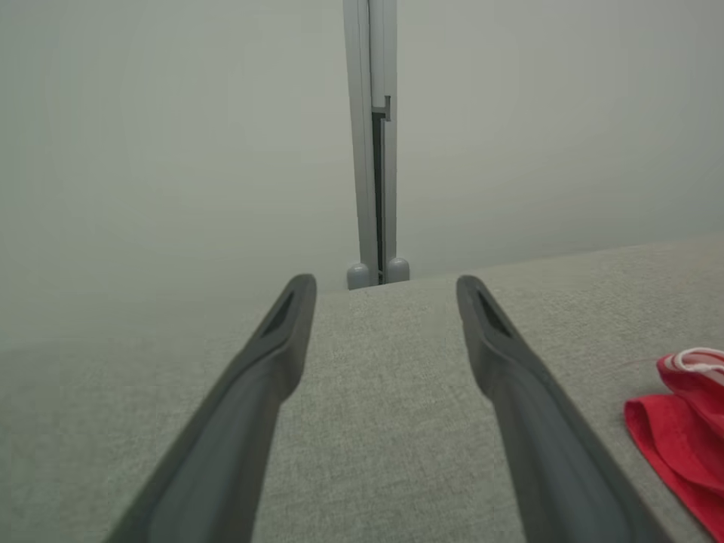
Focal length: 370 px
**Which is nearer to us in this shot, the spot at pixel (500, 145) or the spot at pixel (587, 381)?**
the spot at pixel (587, 381)

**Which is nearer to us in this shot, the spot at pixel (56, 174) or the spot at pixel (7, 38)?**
the spot at pixel (7, 38)

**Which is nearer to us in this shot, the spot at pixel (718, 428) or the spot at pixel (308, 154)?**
the spot at pixel (718, 428)

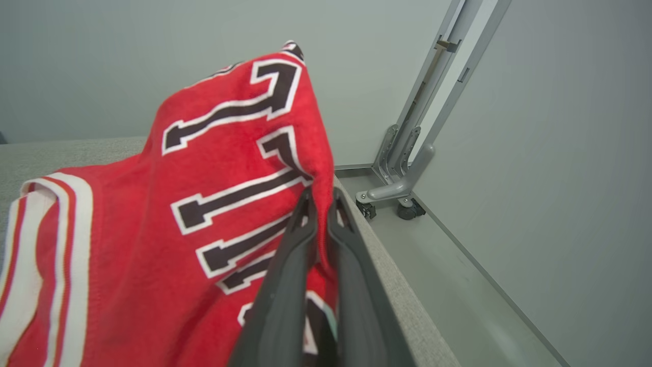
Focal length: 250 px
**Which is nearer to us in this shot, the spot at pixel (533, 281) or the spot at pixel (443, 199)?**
the spot at pixel (533, 281)

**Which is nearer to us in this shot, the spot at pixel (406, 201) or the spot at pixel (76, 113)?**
the spot at pixel (76, 113)

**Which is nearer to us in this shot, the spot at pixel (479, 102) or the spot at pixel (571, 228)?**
the spot at pixel (571, 228)

